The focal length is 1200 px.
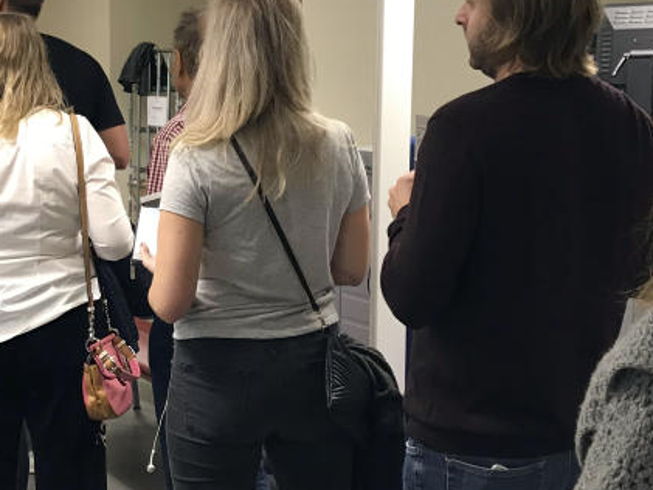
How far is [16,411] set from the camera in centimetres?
246

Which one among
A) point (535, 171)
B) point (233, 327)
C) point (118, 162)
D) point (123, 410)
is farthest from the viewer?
point (118, 162)

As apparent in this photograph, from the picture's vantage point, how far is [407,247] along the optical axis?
1.73 metres

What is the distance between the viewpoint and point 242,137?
6.54ft

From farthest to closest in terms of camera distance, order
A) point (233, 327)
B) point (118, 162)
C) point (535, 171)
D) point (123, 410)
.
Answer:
point (118, 162)
point (123, 410)
point (233, 327)
point (535, 171)

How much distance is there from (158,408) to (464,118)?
5.86ft

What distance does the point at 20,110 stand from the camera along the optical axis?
2.41 m

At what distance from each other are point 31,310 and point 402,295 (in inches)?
38.1

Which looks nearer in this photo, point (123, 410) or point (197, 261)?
point (197, 261)

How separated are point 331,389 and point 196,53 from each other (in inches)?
43.3

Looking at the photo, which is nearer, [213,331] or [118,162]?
[213,331]

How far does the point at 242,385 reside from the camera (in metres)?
2.01

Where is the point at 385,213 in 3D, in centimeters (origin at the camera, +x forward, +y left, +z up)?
(374, -18, 10)

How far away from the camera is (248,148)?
199 cm

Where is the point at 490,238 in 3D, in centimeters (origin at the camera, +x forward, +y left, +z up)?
(172, -23, 1)

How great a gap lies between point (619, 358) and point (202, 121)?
1.04 meters

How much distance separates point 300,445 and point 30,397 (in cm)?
69

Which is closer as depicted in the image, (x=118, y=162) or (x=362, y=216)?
(x=362, y=216)

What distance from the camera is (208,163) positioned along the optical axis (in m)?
1.97

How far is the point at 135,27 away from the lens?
8.97 metres

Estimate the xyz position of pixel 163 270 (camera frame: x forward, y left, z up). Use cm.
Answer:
(198, 27, -4)

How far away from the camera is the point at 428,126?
5.78ft

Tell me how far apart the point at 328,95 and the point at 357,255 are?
4007mm
